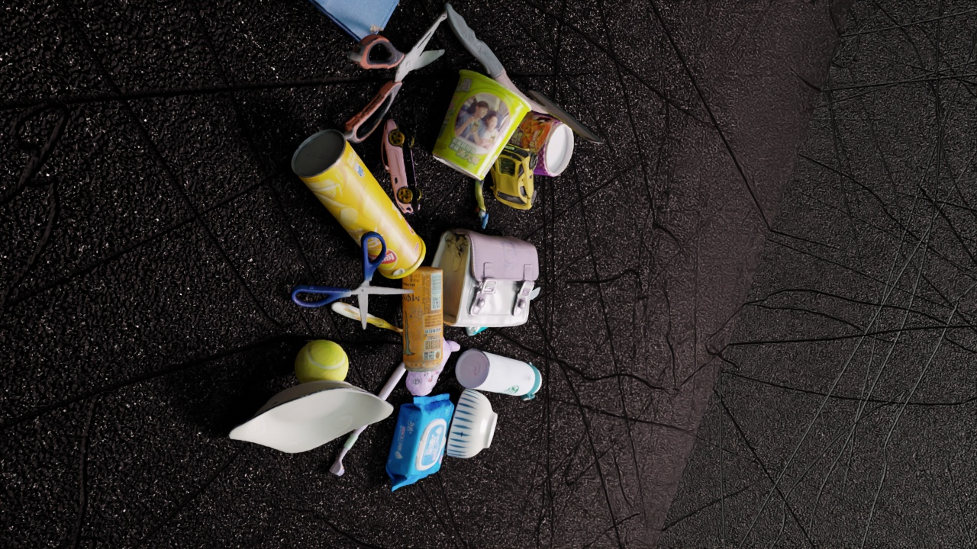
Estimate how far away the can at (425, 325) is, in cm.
100.1
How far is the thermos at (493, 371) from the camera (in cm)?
125.8
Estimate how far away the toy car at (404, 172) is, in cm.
89.1
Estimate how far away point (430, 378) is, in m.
1.069
